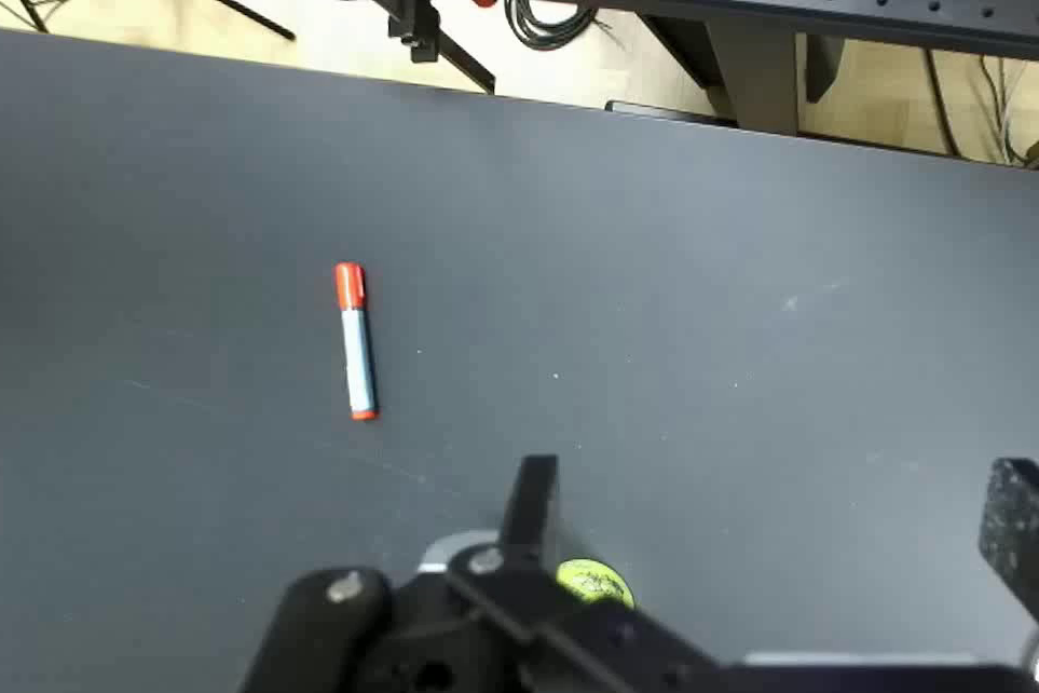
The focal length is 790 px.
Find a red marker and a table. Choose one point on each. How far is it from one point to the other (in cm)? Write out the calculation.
Red marker: at (357, 345), depth ≈ 66.4 cm
Table: at (691, 324), depth ≈ 61.4 cm
Offset across the image ≈ 27.6 cm
Depth offset = 66.4 - 61.4 = 5.0 cm
Total distance = √(offset across the image² + depth offset²) = √(27.6² + 5.0²) = 28.0 cm
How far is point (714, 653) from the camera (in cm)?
63.6
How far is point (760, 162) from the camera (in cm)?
59.2
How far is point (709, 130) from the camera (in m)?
0.598
